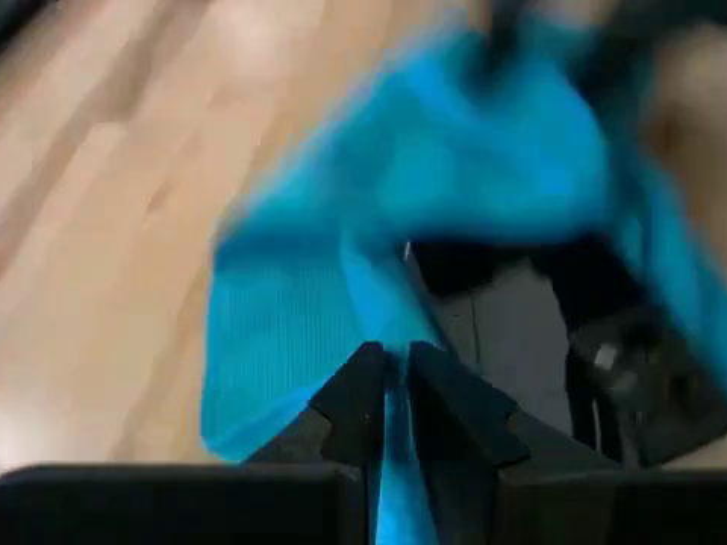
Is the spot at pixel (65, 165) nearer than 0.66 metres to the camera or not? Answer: yes
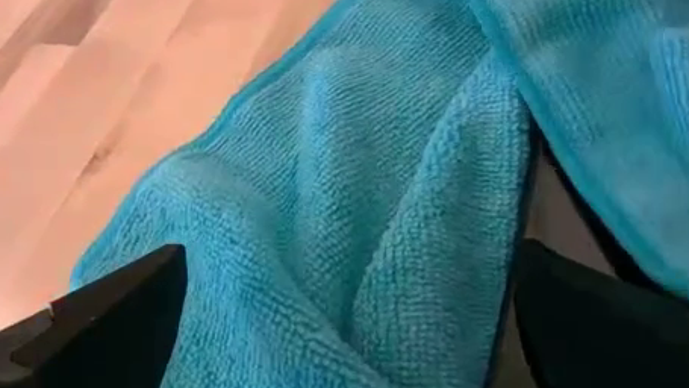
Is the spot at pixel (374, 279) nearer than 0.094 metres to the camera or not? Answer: no
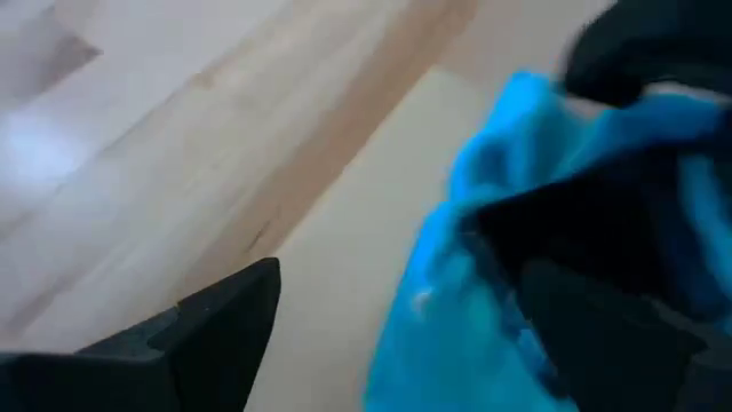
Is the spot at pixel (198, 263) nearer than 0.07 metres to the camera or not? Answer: no
